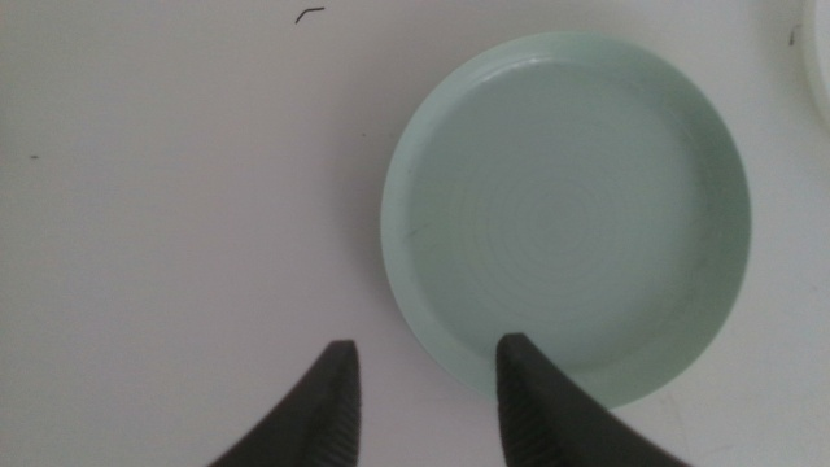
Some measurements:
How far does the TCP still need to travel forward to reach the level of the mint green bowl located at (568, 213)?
Roughly 189 millimetres.
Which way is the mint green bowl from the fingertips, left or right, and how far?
Right by 76 millimetres.
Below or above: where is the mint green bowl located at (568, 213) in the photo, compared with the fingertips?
Above.
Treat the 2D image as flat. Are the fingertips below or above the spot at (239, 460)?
Above.
